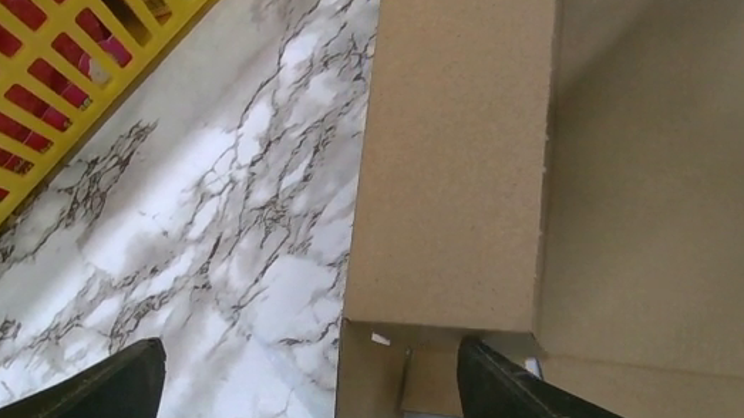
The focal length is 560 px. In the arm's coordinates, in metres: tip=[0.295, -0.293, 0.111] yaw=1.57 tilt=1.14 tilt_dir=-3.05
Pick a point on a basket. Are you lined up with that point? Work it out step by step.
Basket: at (10, 39)
Spot straight below the gripper: (362, 382)
Gap right in the picture ≈ -0.123 m
Gap up in the picture ≈ 0.128 m
Picture right, in the arm's axes = (cos(yaw), sin(yaw)) = (cos(1.57), sin(1.57)) = (0.001, 1.000)
Picture up, in the arm's axes = (-sin(yaw), cos(yaw)) = (-1.000, 0.001)
Move = gap right × picture right + gap up × picture up = -0.123 × (0.001, 1.000) + 0.128 × (-1.000, 0.001) = (-0.128, -0.123) m
Target = tip + move = (0.295, -0.293) + (-0.128, -0.123) = (0.167, -0.416) m
Distance to move = √((-0.128)² + (-0.123)²) = 0.178 m
Lined up (within 0.02 m)? 0.178 ≥ 0.02, so no
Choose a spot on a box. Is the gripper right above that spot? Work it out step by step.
Box: at (574, 171)
Spot straight below the gripper: (362, 382)
Gap right in the picture ≈ 0.092 m
Gap up in the picture ≈ 0.084 m
Picture right, in the arm's axes = (cos(yaw), sin(yaw)) = (cos(1.57), sin(1.57)) = (0.001, 1.000)
Picture up, in the arm's axes = (-sin(yaw), cos(yaw)) = (-1.000, 0.001)
Move = gap right × picture right + gap up × picture up = 0.092 × (0.001, 1.000) + 0.084 × (-1.000, 0.001) = (-0.084, 0.092) m
Target = tip + move = (0.295, -0.293) + (-0.084, 0.092) = (0.211, -0.201) m
Distance to move = √((-0.084)² + 0.092²) = 0.125 m
Lined up (within 0.02 m)? 0.125 ≥ 0.02, so no
